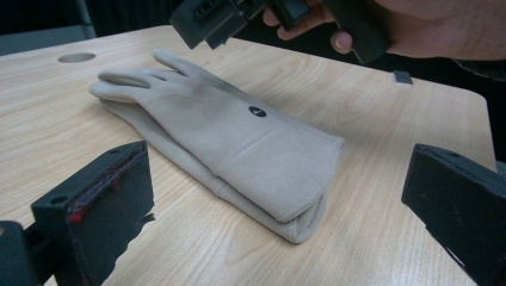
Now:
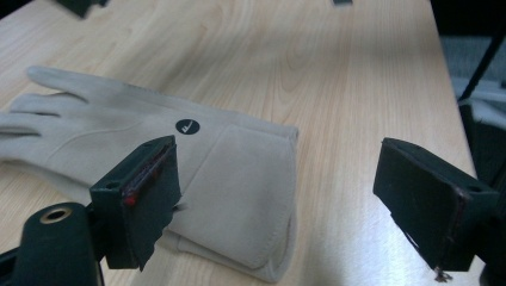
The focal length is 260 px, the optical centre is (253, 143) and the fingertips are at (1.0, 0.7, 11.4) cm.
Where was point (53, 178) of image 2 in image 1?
[141, 121]
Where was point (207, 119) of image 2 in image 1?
[272, 113]
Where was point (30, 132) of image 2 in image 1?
[143, 85]
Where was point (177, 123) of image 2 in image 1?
[250, 106]
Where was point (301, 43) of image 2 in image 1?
[360, 98]
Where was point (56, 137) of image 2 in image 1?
[160, 89]
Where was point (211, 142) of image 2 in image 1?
[273, 127]
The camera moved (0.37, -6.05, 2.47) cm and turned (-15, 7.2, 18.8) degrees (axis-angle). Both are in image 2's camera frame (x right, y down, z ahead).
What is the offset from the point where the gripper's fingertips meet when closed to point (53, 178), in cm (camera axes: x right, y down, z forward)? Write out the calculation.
Same point in image 1: (141, 121)
Lens distortion: small
Corrected for the turn = (141, 121) rotated by (15, -7.2, -18.8) degrees = (82, 95)
Shift in y = 95 - 178 = -83 px
Pixels from centre = 95 - 143 = -48 px
Depth = (focal length * move down - pixels from centre * move ahead) / shift = (260 * (-6.05) - (-48) * 2.47) / (-83) = (-1573 - (-118.56)) / (-83) = -1454.44 / (-83) = 17.5 cm
Right of the camera = (x - centre x) * depth / focal length = (53 - 253) * 17.5 / 260 = -13.5 cm
Down from the camera = (y - centre y) * depth / focal length = (178 - 143) * 17.5 / 260 = 2.4 cm
From the fingertips = (right, down, depth) - fingertips = (-13.5, 2.4, 17.5) - (1.0, 0.7, 11.4) = (-14.5, 1.7, 6.1) cm
If I closed now, would that point be between the fingertips? no
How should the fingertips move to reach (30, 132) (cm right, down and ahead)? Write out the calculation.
Same point in image 1: (143, 85)
Lens distortion: small
Corrected for the turn = (143, 85) rotated by (15, -7.2, -18.8) degrees = (64, 54)
Shift in y = 54 - 132 = -78 px
Pixels from centre = 54 - 143 = -89 px
Depth = (focal length * move down - pixels from centre * move ahead) / shift = (260 * (-6.05) - (-89) * 2.47) / (-78) = (-1573 - (-219.83)) / (-78) = -1353.17 / (-78) = 17.3 cm
Right of the camera ≈ -15.0 cm
Down from the camera ≈ -0.7 cm
From the fingertips = (right, down, depth) - fingertips = (-15.0, -0.7, 17.3) - (1.0, 0.7, 11.4) = (-16.0, -1.4, 5.9) cm
If I closed now, would that point be between the fingertips? no
